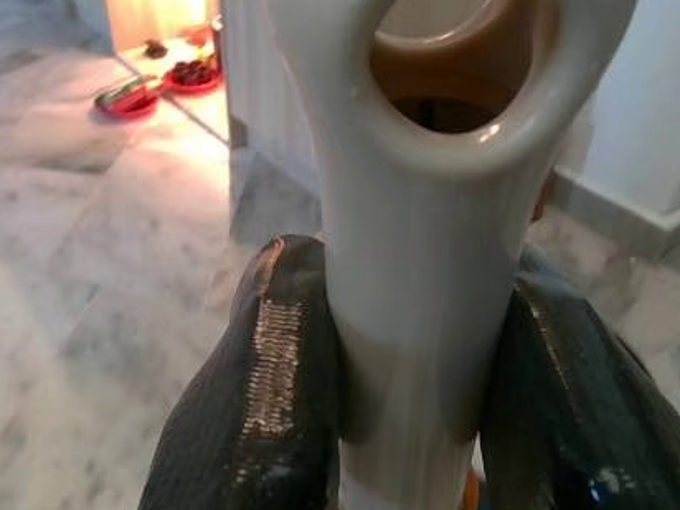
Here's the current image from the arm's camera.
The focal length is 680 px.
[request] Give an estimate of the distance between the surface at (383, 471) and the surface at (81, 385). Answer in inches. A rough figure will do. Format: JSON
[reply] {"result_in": 41}
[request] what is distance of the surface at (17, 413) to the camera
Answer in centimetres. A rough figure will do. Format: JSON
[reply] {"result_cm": 99}
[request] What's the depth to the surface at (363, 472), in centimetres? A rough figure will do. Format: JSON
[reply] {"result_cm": 9}
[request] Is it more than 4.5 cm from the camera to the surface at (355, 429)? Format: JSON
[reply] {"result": true}
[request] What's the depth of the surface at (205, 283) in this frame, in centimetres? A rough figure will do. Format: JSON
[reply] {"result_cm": 120}
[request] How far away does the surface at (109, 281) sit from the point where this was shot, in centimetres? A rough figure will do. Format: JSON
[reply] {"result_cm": 120}
